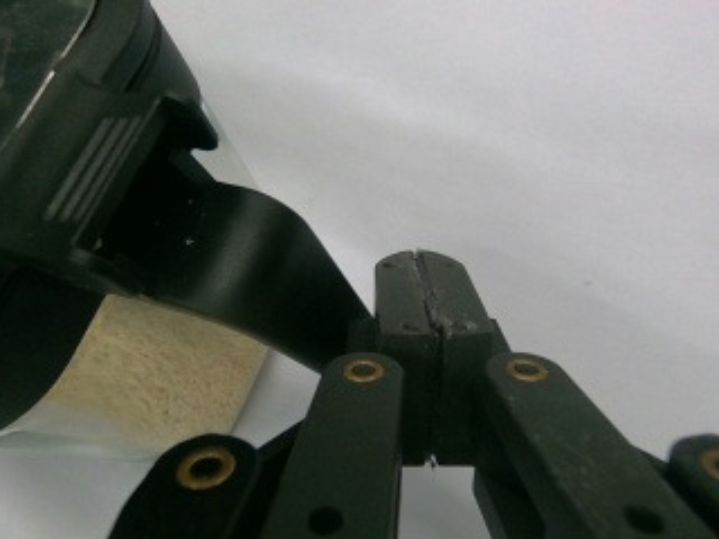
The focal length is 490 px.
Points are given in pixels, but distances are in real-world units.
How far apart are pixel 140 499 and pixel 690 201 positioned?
0.139 metres

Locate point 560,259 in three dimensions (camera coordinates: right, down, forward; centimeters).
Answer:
(5.3, -0.3, 12.5)

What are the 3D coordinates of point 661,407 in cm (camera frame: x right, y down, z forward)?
(6.8, 3.1, 10.6)

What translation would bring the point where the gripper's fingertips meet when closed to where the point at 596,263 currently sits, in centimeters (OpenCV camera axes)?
(4.8, -1.0, 1.1)

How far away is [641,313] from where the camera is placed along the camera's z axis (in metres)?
0.116

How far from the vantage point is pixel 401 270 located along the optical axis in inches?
3.82

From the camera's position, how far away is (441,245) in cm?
13.5

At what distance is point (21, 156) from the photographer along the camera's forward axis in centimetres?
5.6

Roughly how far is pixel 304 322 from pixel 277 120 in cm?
11.0

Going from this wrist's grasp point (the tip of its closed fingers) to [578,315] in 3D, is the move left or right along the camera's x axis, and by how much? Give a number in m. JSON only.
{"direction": "right", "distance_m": 0.041}

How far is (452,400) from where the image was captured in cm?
7.9

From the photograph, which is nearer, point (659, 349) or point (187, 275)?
point (187, 275)

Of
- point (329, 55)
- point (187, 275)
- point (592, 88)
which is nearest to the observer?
point (187, 275)

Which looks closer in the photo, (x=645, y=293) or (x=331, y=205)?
(x=645, y=293)

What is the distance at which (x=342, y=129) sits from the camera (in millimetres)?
160

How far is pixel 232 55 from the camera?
0.613 ft

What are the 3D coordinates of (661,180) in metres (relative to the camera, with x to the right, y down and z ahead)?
(0.082, -0.024, 0.128)

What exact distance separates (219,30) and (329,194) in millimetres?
97

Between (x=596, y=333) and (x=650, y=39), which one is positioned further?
(x=650, y=39)

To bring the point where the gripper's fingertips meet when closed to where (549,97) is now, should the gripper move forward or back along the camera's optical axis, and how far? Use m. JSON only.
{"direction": "forward", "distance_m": 0.036}

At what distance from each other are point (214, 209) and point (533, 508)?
5.8cm

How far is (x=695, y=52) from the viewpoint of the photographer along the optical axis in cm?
14.3

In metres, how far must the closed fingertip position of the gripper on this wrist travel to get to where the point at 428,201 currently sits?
0.042

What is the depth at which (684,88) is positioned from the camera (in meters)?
0.139

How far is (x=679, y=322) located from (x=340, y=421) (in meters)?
0.094

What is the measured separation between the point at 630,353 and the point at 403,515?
65 millimetres

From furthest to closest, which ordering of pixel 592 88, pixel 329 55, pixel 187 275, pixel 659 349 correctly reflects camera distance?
pixel 329 55 > pixel 592 88 > pixel 659 349 > pixel 187 275
